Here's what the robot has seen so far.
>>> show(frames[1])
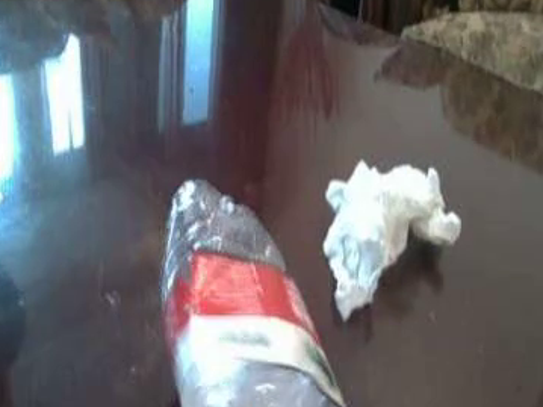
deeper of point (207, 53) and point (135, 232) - Point (207, 53).
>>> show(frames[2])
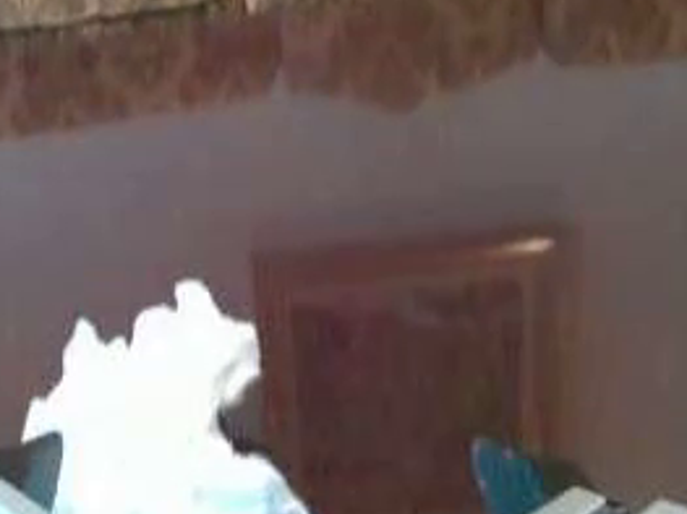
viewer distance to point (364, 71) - 555 millimetres.
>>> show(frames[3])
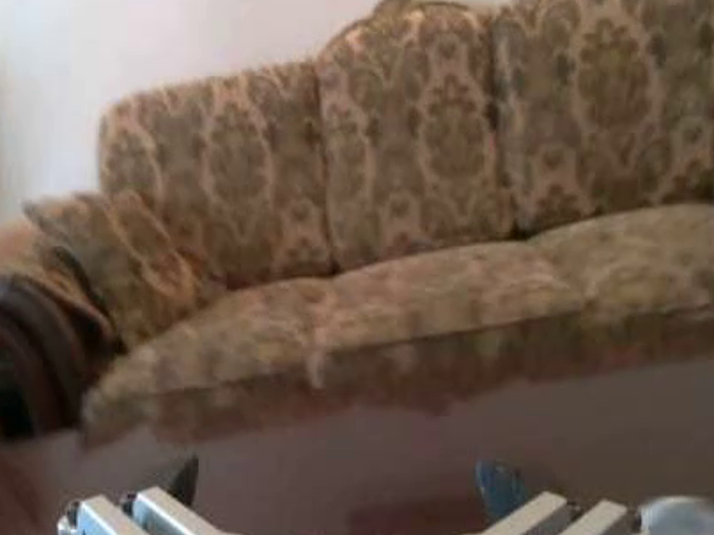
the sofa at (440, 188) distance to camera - 1691 millimetres.
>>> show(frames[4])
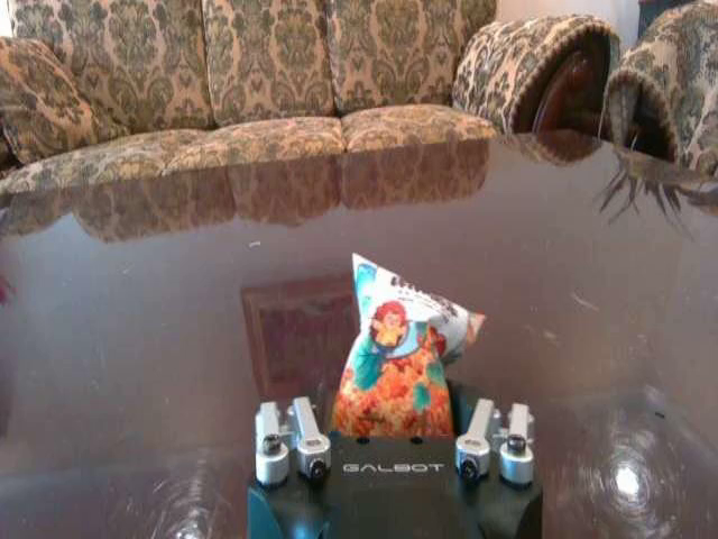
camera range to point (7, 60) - 1154 millimetres.
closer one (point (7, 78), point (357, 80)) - Point (7, 78).
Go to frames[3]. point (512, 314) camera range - 1133 millimetres.
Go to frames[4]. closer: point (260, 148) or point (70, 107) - Point (260, 148).
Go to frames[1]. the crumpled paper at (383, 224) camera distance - 303 millimetres.
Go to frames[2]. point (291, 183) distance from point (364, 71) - 138 millimetres.
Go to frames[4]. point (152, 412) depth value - 222 millimetres.
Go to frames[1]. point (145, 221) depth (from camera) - 331 millimetres.
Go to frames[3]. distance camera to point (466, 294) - 1199 millimetres.
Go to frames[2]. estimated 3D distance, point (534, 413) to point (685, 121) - 219 millimetres.
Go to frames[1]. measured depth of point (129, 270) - 290 millimetres.
